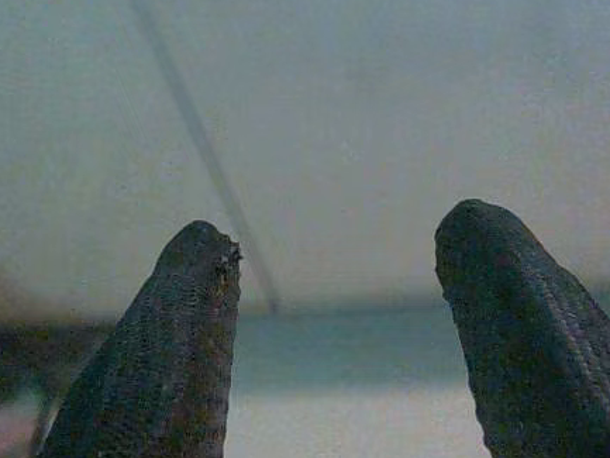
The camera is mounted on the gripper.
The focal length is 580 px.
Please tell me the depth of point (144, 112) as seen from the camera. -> 51.3 centimeters
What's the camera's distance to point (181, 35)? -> 44.4 centimeters
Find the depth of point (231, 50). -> 45.3 centimeters
